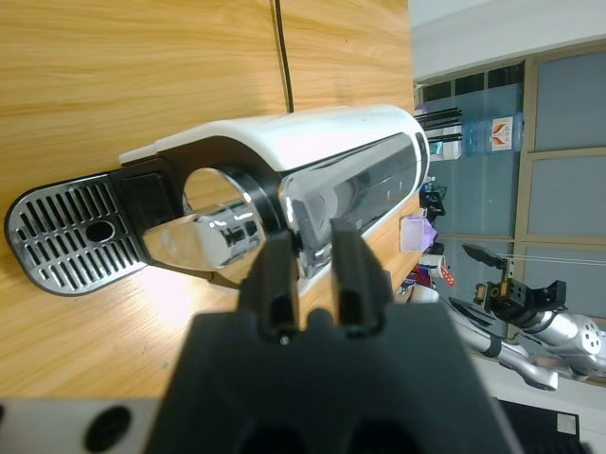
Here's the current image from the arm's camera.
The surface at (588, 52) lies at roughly 156 centimetres from the camera.
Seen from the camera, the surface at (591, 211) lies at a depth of 183 centimetres.
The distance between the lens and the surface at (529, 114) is 185 centimetres.
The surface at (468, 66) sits 176 centimetres from the camera.
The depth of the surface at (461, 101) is 204 centimetres.
